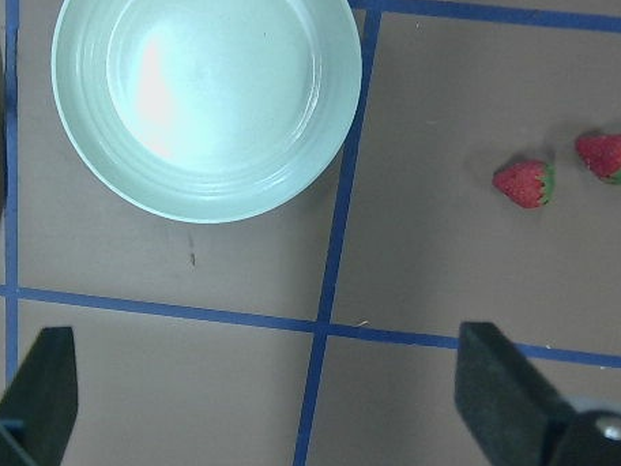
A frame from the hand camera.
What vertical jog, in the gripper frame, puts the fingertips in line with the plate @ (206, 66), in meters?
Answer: up by 0.06 meters
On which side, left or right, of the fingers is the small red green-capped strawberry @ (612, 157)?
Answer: right
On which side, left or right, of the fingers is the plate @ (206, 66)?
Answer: left
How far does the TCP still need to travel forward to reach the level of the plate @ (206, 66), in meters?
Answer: 0.28 meters
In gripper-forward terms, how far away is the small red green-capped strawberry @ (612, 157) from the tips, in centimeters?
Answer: 25 centimeters
